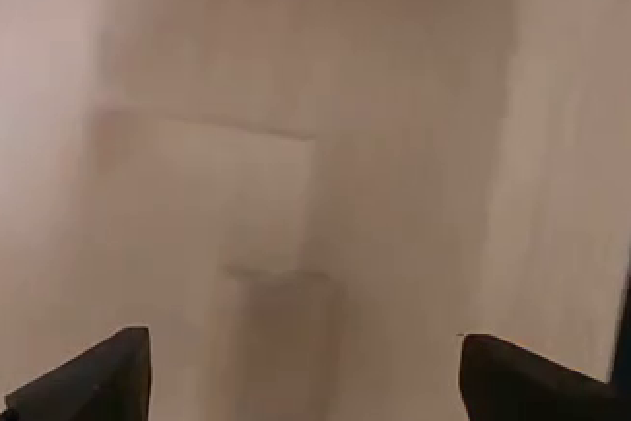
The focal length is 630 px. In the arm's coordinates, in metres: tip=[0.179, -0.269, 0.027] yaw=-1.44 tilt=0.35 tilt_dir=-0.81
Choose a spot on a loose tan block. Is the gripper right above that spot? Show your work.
Loose tan block: at (278, 357)
Spot straight below the gripper: (253, 320)
Offset right in the picture ≈ 0.006 m
Offset up in the picture ≈ -0.009 m
Picture right, in the arm's axes = (cos(yaw), sin(yaw)) = (cos(-1.44), sin(-1.44)) = (0.130, -0.991)
Picture up, in the arm's axes = (-sin(yaw), cos(yaw)) = (0.991, 0.130)
Move = offset right × picture right + offset up × picture up = 0.006 × (0.130, -0.991) + (-0.009) × (0.991, 0.130) = (-0.008, -0.007) m
New position = tip + move = (0.179, -0.269) + (-0.008, -0.007) = (0.171, -0.276) m
Distance to move = √((-0.008)² + (-0.007)²) = 0.011 m
Lined up (within 0.02 m)? 0.011 < 0.02, so yes
